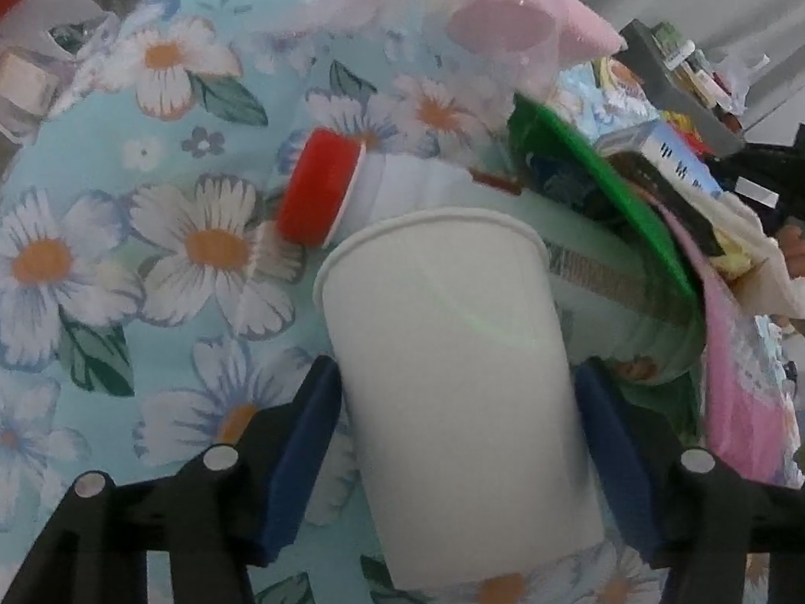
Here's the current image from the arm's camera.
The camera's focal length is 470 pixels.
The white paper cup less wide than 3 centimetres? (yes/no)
no
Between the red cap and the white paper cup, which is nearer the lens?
white paper cup
